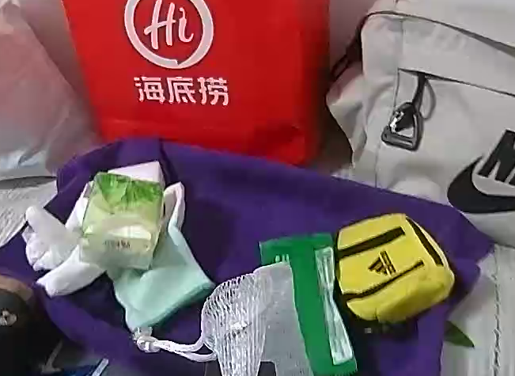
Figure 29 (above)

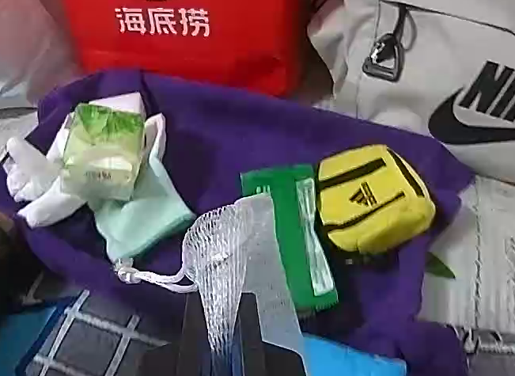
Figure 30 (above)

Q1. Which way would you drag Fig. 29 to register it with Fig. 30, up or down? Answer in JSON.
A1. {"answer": "up"}

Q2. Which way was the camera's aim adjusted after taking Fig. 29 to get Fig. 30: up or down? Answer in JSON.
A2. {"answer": "down"}

